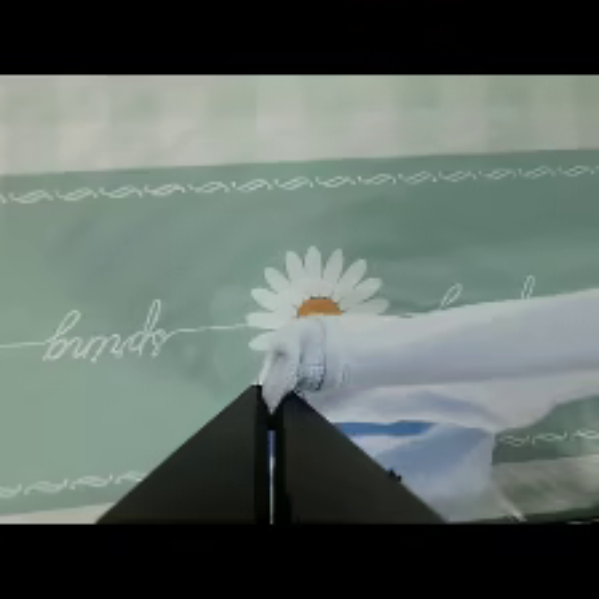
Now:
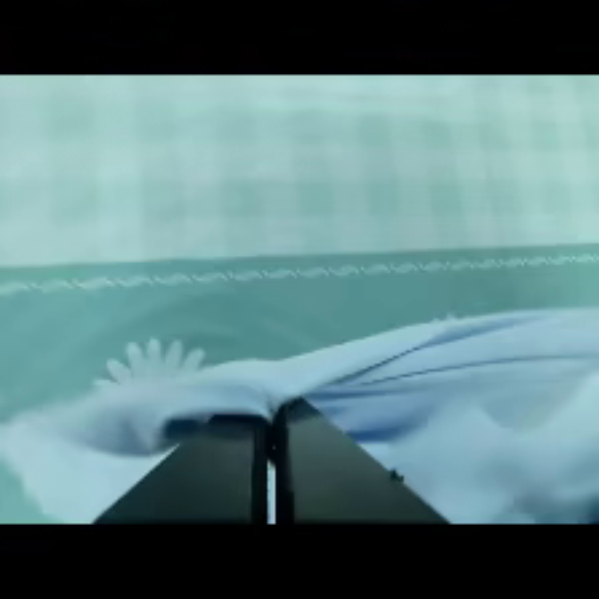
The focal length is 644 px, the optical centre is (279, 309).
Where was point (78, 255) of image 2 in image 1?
[235, 156]
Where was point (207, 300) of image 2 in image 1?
[371, 208]
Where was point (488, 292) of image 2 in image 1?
out of view
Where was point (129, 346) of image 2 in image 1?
[287, 255]
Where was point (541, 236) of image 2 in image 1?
out of view
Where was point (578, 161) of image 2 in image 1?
out of view
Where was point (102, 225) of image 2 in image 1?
[261, 123]
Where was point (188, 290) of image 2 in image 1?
[351, 195]
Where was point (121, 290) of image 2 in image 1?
[279, 195]
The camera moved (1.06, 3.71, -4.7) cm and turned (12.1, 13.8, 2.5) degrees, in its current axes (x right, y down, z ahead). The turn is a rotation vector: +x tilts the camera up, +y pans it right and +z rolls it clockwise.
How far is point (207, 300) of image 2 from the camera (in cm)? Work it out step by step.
Same point in image 1: (371, 208)
Lens distortion: small
With the camera's turn undone = (371, 208) rotated by (-12.1, -13.8, -2.5) degrees = (213, 345)
Parallax in y = 345 - 300 = 45 px
Pixels from centre = 345 - 309 = 36 px
Depth = (focal length · move down - pixels from centre · move ahead) / parallax = (644 · 3.71 - 36 · (-4.7)) / 45 = (2389.24 - (-169.2)) / 45 = 2558.44 / 45 = 56.9 cm
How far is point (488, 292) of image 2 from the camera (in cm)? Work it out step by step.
Same point in image 1: out of view, so can't triangulate
Depth by eye ≈ 67.3 cm
